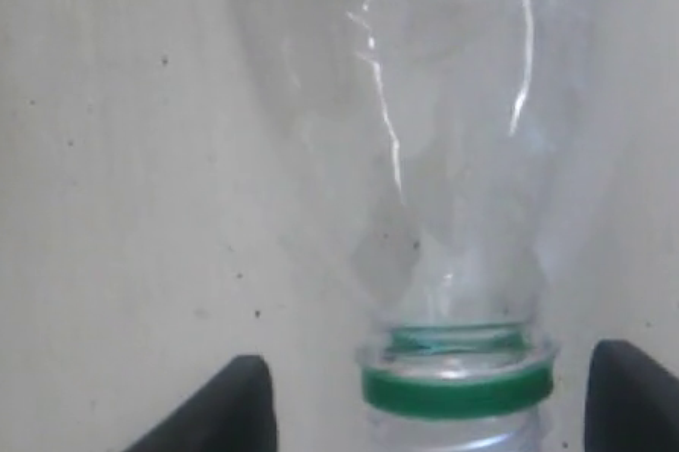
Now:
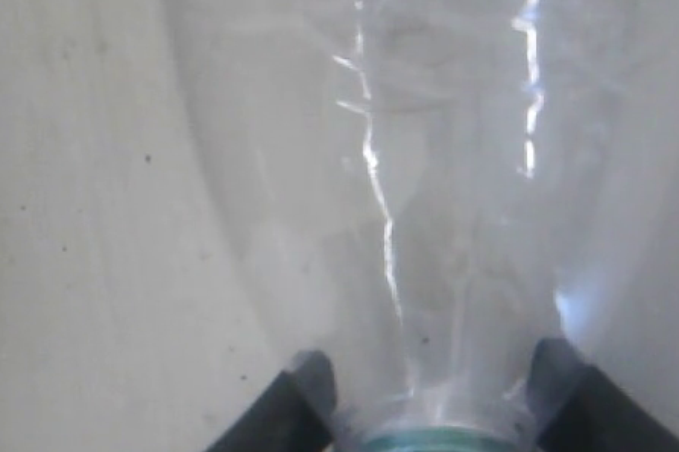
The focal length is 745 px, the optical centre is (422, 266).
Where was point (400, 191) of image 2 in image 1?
[404, 109]
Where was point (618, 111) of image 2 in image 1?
[609, 49]
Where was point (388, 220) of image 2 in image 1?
[390, 135]
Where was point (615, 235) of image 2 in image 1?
[596, 159]
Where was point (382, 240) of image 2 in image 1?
[383, 153]
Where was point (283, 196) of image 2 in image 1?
[293, 107]
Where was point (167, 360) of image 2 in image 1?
[166, 255]
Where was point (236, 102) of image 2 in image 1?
[256, 14]
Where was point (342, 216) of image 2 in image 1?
[348, 129]
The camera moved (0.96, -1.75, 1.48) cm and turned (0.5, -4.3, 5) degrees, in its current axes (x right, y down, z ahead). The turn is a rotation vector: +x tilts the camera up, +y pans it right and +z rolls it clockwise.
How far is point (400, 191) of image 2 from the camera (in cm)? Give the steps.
Match in image 1: (404, 109)
Lens distortion: small
Without the rotation = (404, 109) rotated by (-0.5, 4.3, -5) degrees = (447, 115)
Parallax in y = 115 - 191 = -76 px
Pixels from centre = 115 - 266 = -151 px
Depth = (focal length * move down - pixels from centre * move ahead) / parallax = (745 * (-1.75) - (-151) * 1.48) / (-76) = (-1303.75 - (-223.48)) / (-76) = -1080.27 / (-76) = 14.2 cm
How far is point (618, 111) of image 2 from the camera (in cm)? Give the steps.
Match in image 1: (609, 49)
Lens distortion: small
Without the rotation = (609, 49) rotated by (-0.5, 4.3, -5) degrees = (649, 33)
Parallax in y = 33 - 111 = -78 px
Pixels from centre = 33 - 266 = -233 px
Depth = (focal length * move down - pixels from centre * move ahead) / parallax = (745 * (-1.75) - (-233) * 1.48) / (-78) = (-1303.75 - (-344.84)) / (-78) = -958.91 / (-78) = 12.3 cm
